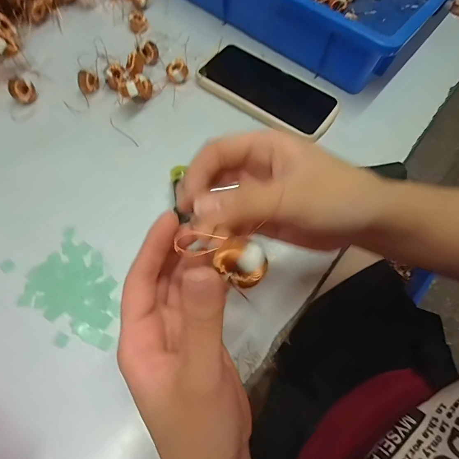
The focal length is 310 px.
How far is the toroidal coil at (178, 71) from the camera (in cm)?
35.7
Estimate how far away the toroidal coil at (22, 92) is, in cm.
33.1
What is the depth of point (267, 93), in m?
0.35
